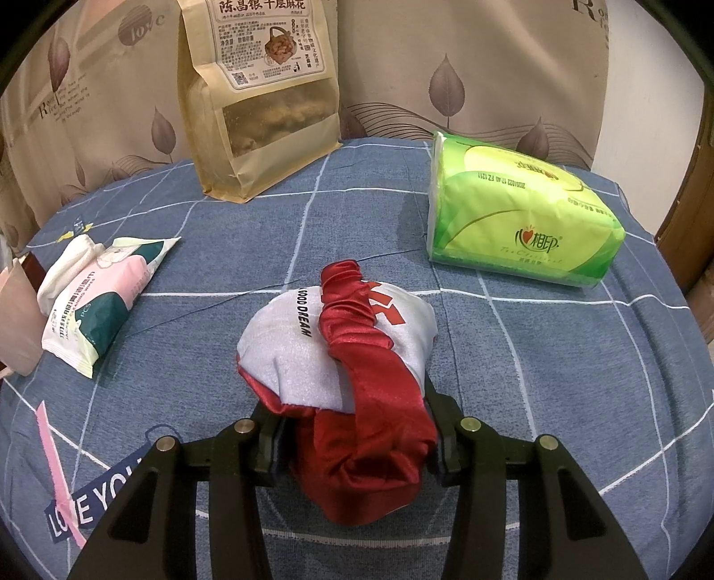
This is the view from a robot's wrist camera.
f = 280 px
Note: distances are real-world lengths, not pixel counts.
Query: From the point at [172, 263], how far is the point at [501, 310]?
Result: 0.234 m
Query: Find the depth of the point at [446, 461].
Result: 0.062 m
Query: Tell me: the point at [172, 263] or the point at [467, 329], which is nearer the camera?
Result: the point at [467, 329]
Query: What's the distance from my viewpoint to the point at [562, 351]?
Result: 0.127 m
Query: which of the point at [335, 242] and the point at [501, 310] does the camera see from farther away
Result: the point at [335, 242]
